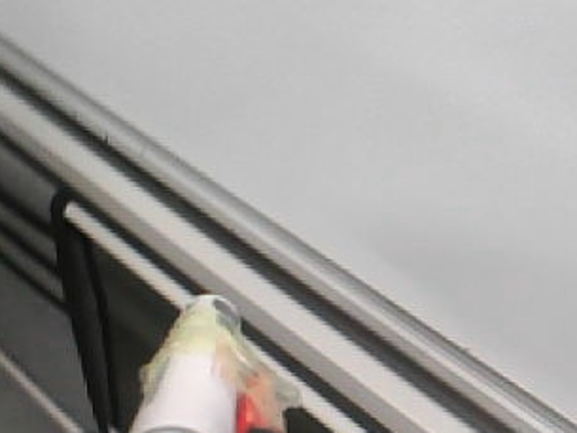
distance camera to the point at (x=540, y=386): 32.8 cm
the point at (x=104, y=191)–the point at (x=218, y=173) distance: 10.0 cm
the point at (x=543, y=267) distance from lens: 29.5 cm
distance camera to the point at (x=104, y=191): 47.0 cm
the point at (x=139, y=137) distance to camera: 42.6 cm
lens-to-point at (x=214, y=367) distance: 14.0 cm
